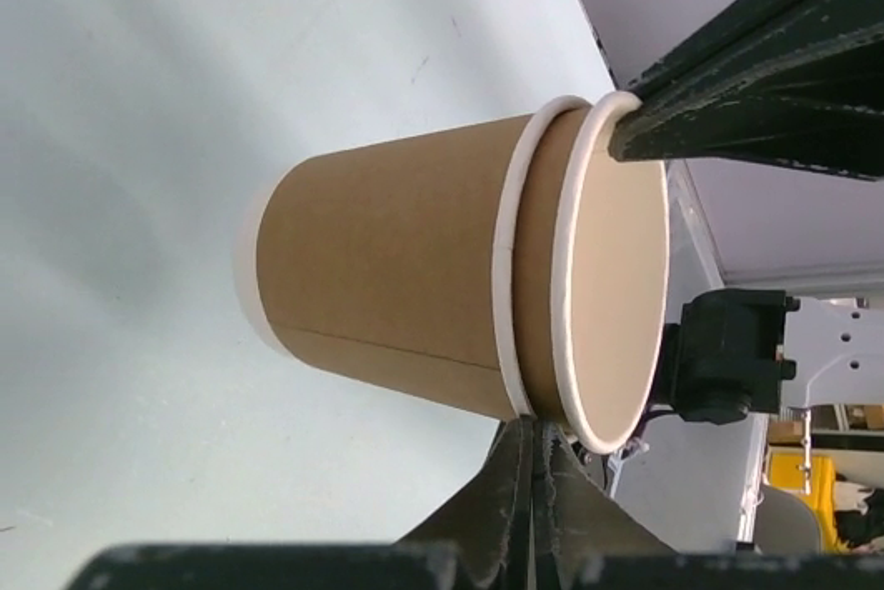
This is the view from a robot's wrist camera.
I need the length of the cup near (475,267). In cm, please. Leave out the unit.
11.4
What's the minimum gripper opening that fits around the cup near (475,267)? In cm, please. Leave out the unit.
6.8
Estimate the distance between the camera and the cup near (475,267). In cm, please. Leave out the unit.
13.4
